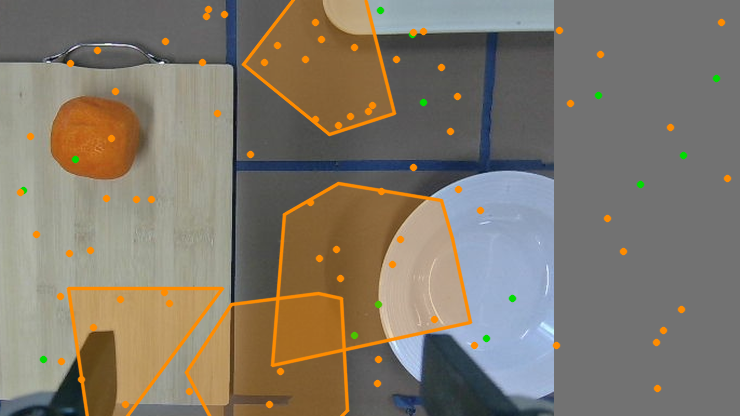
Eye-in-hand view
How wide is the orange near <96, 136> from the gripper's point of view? Measured across, the orange near <96, 136> comes to 3.0 inches.
